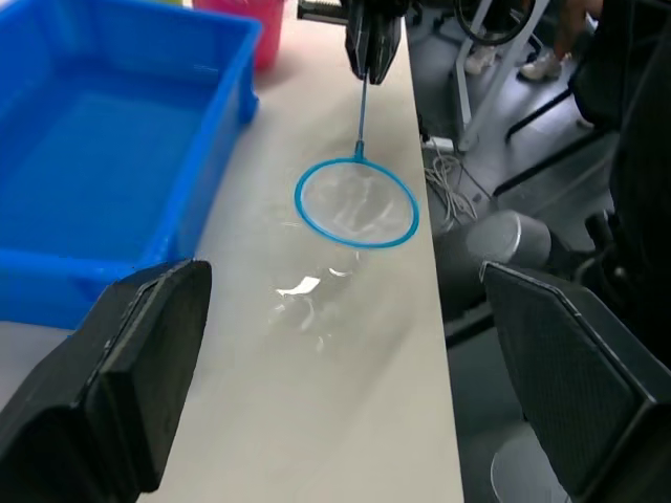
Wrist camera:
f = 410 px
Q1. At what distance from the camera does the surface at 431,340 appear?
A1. around 26.5 centimeters

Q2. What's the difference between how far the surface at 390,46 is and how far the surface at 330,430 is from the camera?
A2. around 8.9 centimeters

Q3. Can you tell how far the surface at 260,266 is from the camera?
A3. around 29.1 centimeters

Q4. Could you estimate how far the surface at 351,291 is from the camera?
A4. around 28.5 centimeters

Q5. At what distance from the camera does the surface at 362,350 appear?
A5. around 25.6 centimeters

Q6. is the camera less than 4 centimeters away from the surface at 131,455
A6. nope

